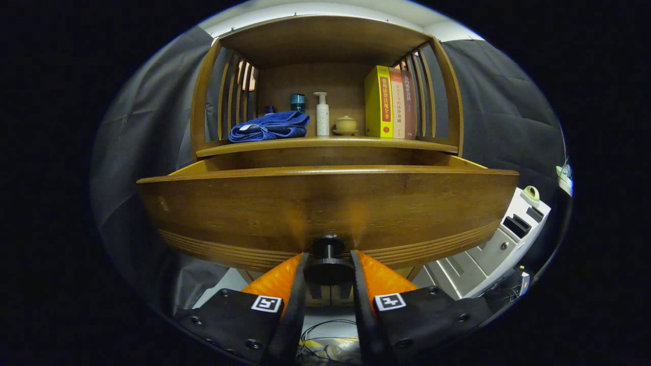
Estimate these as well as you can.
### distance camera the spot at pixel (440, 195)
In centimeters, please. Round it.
The depth is 13 cm.

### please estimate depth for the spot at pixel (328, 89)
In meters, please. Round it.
The depth is 0.57 m.

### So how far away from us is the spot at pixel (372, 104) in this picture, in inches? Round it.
It's roughly 20 in from the lens.

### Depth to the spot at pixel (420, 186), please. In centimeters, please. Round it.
Approximately 12 cm.

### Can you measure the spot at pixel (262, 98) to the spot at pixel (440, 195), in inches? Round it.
Just about 29 in.

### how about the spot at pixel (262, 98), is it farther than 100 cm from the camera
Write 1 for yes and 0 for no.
0

